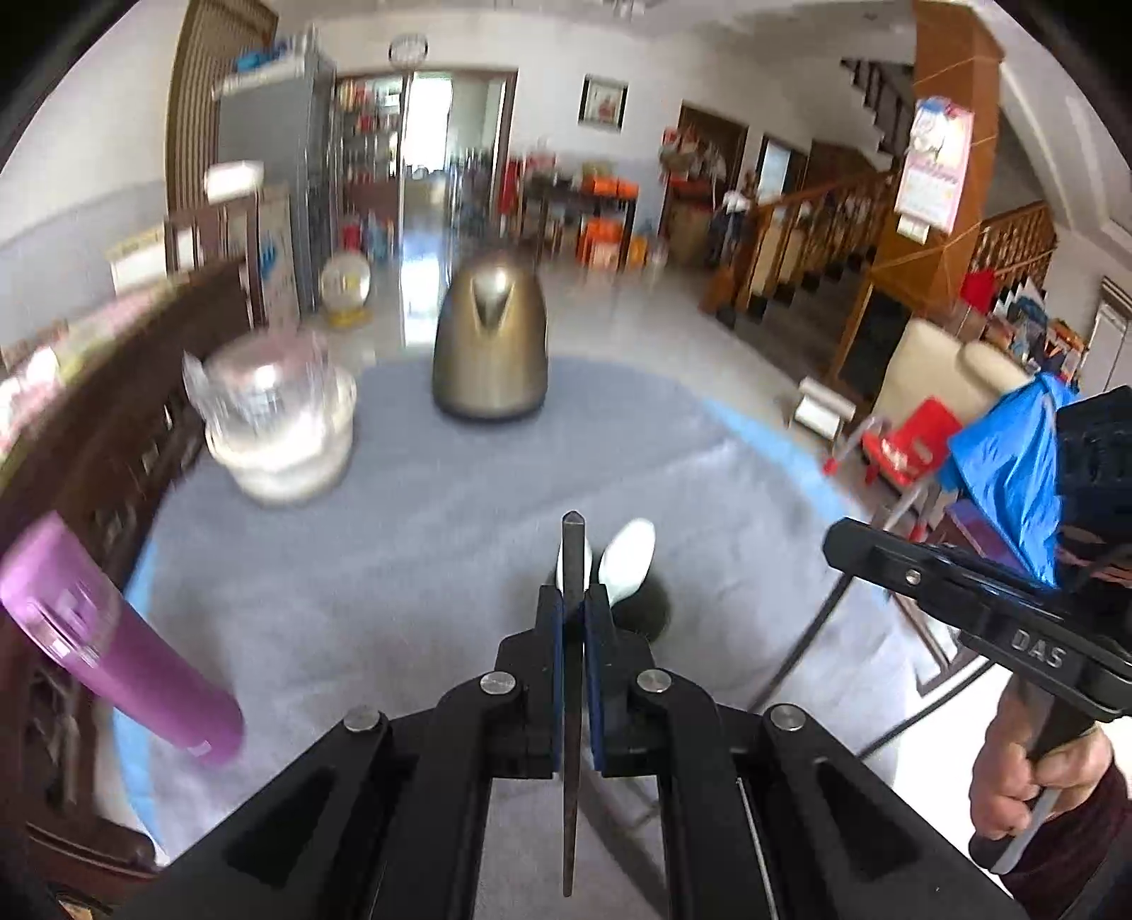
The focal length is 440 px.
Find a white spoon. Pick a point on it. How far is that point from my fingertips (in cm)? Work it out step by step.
Where the fingertips would meet: at (563, 598), depth ≈ 13.1 cm
White spoon: at (627, 560), depth ≈ 27.8 cm
Forward = object depth - fingertip depth = 27.8 - 13.1 = 14.7 cm
Right of the fingertips ≈ 4.1 cm
Down from the fingertips ≈ 1.5 cm
Distance = √(forward² + right² + down²) = √(14.7² + 4.1² + 1.5²) = 15.3 cm
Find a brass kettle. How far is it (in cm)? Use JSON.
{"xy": [489, 359], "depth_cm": 49.1}
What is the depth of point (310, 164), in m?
1.71
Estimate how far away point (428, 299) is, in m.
2.54
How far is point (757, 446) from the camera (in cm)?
58.7
